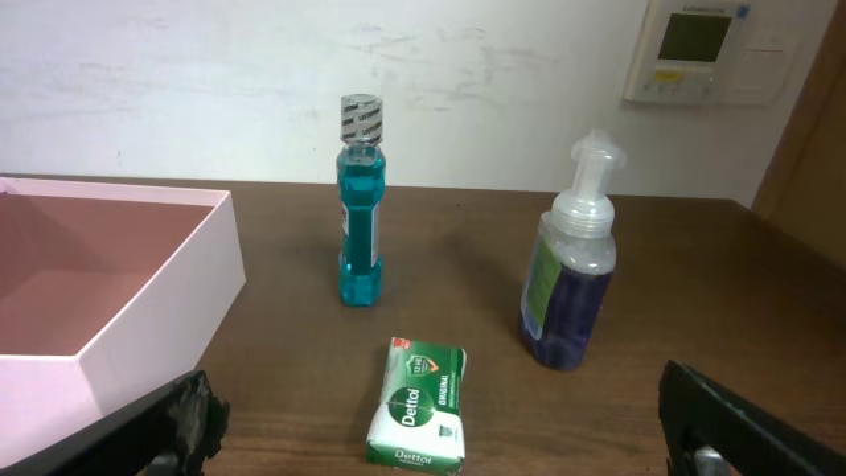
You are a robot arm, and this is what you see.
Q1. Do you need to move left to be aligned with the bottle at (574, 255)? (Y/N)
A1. N

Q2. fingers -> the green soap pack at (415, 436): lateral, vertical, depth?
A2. left by 0.3 centimeters, down by 13.3 centimeters and forward by 10.1 centimeters

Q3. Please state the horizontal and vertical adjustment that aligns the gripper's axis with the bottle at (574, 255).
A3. right by 10.6 centimeters and down by 6.4 centimeters

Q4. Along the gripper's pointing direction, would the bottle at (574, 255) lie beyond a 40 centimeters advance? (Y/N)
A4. N

